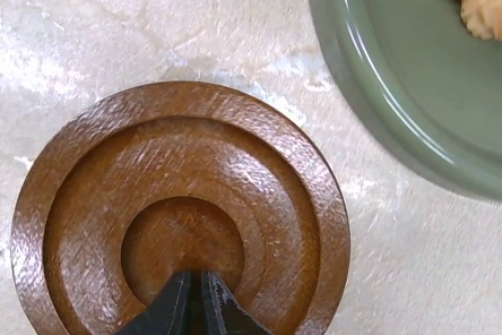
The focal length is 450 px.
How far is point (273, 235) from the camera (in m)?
0.15
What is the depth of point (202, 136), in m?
0.14
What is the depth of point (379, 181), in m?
0.15
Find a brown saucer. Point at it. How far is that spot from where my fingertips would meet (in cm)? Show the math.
Where the fingertips would meet: pixel (193, 282), depth ≈ 14.9 cm
Brown saucer: pixel (174, 177), depth ≈ 14.7 cm
Forward = object depth - fingertip depth = 14.7 - 14.9 = -0.2 cm
Right of the fingertips ≈ -0.6 cm
Down from the fingertips ≈ -3.5 cm
Distance = √(forward² + right² + down²) = √((-0.2)² + (-0.6)² + (-3.5)²) = 3.6 cm
